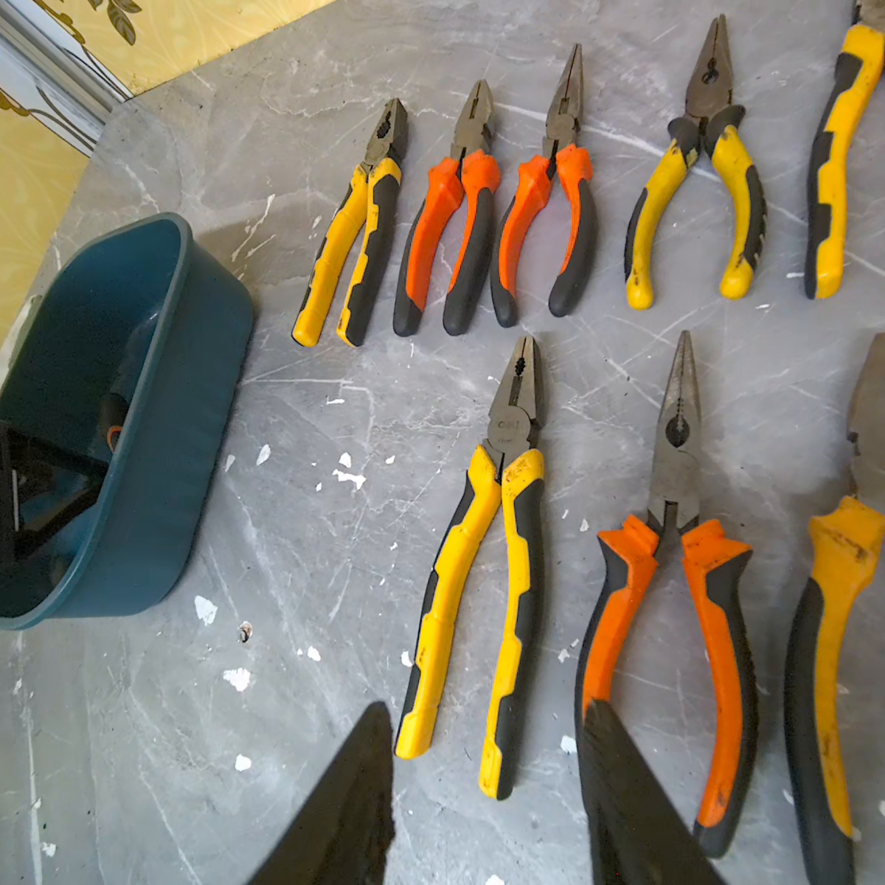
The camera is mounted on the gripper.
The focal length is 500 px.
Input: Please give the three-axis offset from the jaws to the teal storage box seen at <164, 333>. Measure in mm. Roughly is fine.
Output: 178 millimeters to the left, then 16 millimeters up, then 212 millimeters forward
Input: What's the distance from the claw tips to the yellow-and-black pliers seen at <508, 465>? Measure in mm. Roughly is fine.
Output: 133 millimeters
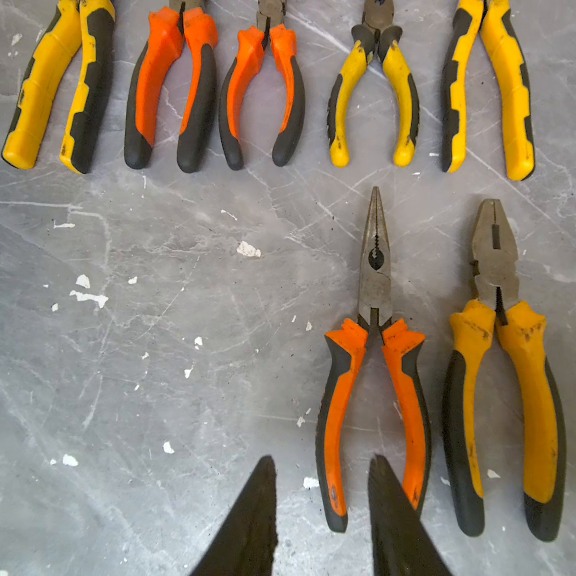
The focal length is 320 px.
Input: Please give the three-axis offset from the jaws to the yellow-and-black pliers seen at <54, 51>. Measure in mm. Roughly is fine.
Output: 179 millimeters to the left, then 125 millimeters up, then 199 millimeters forward
